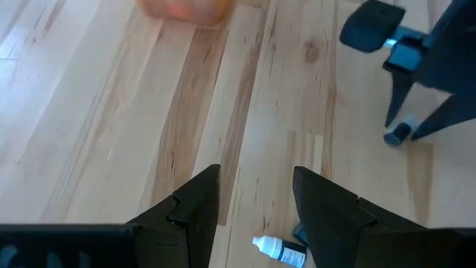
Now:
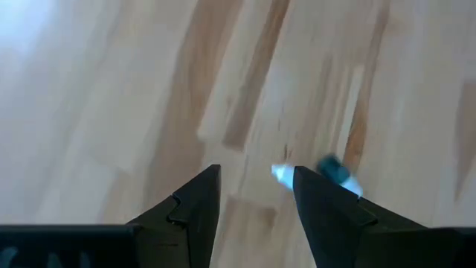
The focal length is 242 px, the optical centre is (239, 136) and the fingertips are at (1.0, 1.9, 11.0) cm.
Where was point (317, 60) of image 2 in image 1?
[282, 132]
